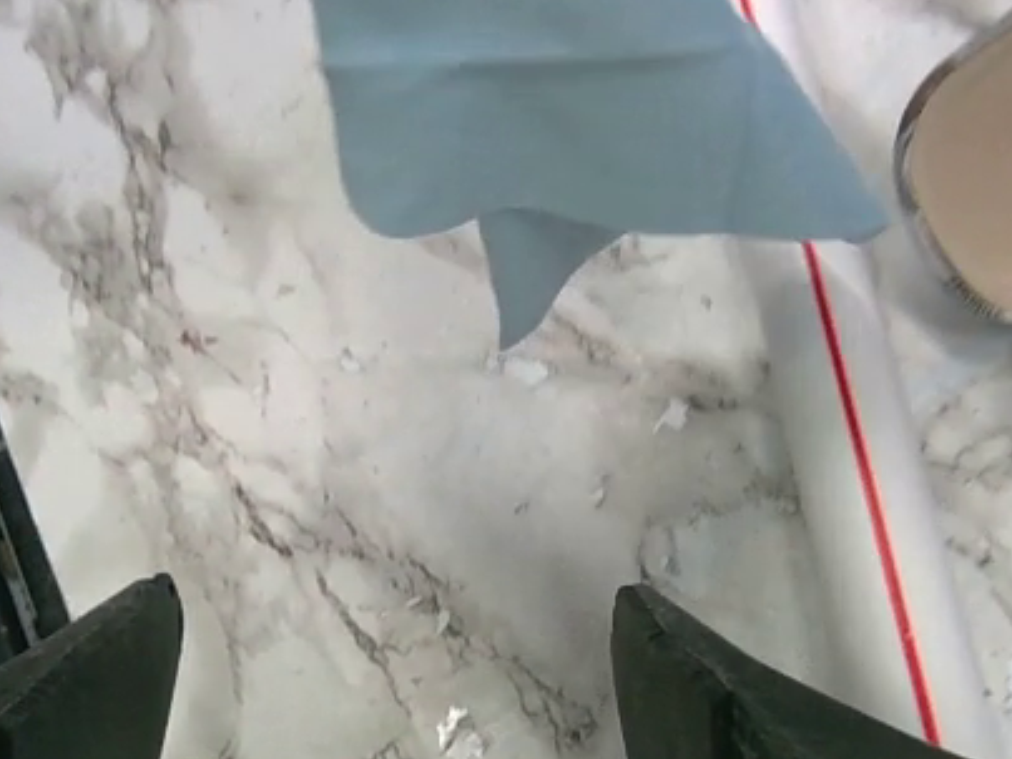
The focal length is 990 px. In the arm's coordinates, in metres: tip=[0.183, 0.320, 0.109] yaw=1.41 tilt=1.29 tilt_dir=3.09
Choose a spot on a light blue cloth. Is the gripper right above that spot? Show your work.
Light blue cloth: at (546, 71)
Where the gripper would land: (555, 712)
Gap right in the picture ≈ 0.037 m
Gap up in the picture ≈ 0.067 m
Picture right, in the arm's axes = (cos(yaw), sin(yaw)) = (cos(1.41), sin(1.41)) = (0.160, 0.987)
Picture up, in the arm's axes = (-sin(yaw), cos(yaw)) = (-0.987, 0.160)
Move = gap right × picture right + gap up × picture up = 0.037 × (0.160, 0.987) + 0.067 × (-0.987, 0.160) = (-0.060, 0.047) m
Goal = tip + move = (0.183, 0.320) + (-0.060, 0.047) = (0.123, 0.367) m
Distance to move = √((-0.060)² + 0.047²) = 0.076 m
Lined up (within 0.02 m)? 0.076 ≥ 0.02, so no
